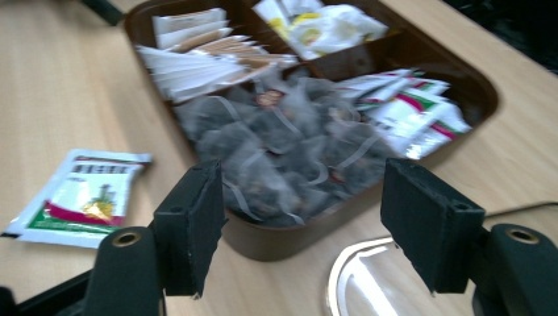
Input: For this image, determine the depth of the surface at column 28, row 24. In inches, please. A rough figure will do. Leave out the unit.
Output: 13
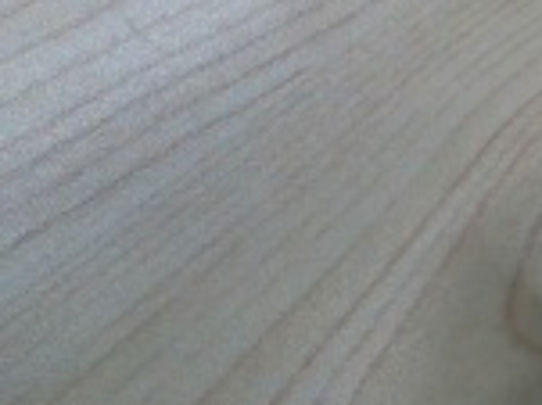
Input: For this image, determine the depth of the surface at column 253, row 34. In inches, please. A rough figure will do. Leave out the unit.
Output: 5
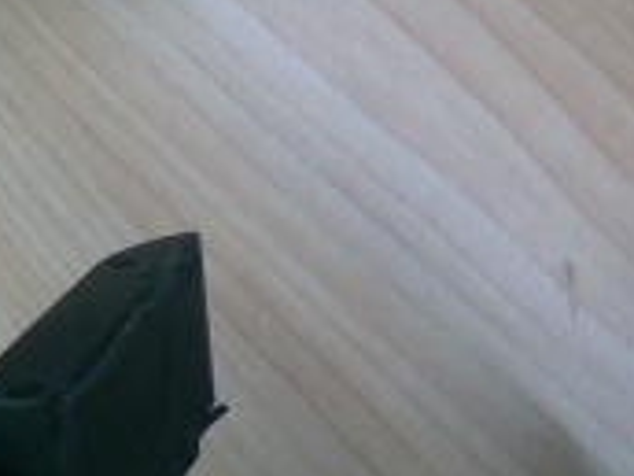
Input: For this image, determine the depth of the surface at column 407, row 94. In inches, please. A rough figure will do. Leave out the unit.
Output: 6
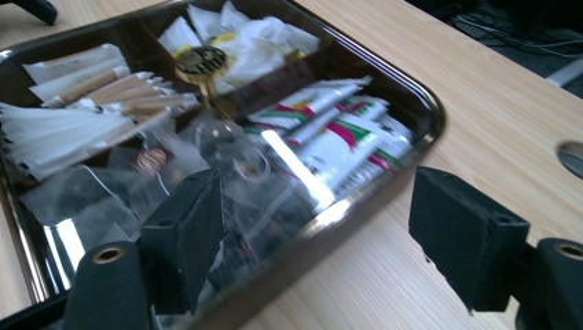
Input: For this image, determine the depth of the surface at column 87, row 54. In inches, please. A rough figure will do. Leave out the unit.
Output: 9
